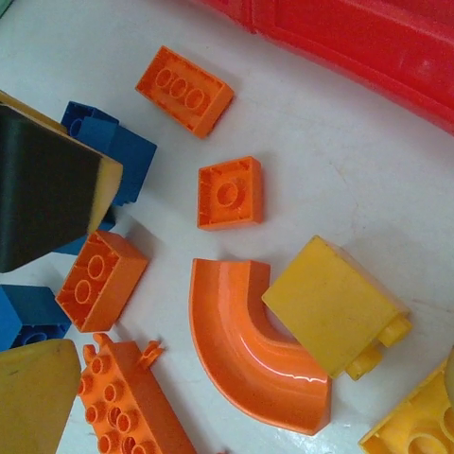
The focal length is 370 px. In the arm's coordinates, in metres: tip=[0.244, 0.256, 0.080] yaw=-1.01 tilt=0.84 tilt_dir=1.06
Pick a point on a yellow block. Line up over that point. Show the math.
Yellow block: pixel (330, 303)
Going straight down, the gripper lands at: (313, 349)
Error right in the picture ≈ 0.006 m
Error up in the picture ≈ 0.015 m
Picture right, in the arm's axes = (cos(yaw), sin(yaw)) = (cos(-1.01), sin(-1.01)) = (0.532, -0.847)
Picture up, in the arm's axes = (-sin(yaw), cos(yaw)) = (0.847, 0.532)
Move = error right * picture right + error up * picture up = 0.006 * (0.532, -0.847) + 0.015 * (0.847, 0.532) = (0.016, 0.003) m
Target = tip + move = (0.244, 0.256) + (0.016, 0.003) = (0.260, 0.259) m
Distance to move = sqrt(0.016^2 + 0.003^2) = 0.016 m
Lined up to begin with (within 0.02 m)? 0.016 < 0.02, so yes
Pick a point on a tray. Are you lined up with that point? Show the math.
Tray: pixel (410, 57)
Going straight down, the gripper lands at: (313, 349)
Error right in the picture ≈ 0.040 m
Error up in the picture ≈ 0.094 m
Picture right, in the arm's axes = (cos(yaw), sin(yaw)) = (cos(-1.01), sin(-1.01)) = (0.532, -0.847)
Picture up, in the arm's axes = (-sin(yaw), cos(yaw)) = (0.847, 0.532)
Move = error right * picture right + error up * picture up = 0.040 * (0.532, -0.847) + 0.094 * (0.847, 0.532) = (0.101, 0.016) m
Target = tip + move = (0.244, 0.256) + (0.101, 0.016) = (0.345, 0.272) m
Distance to move = sqrt(0.101^2 + 0.016^2) = 0.102 m
Lined up (within 0.02 m)? 0.102 >= 0.02, so no
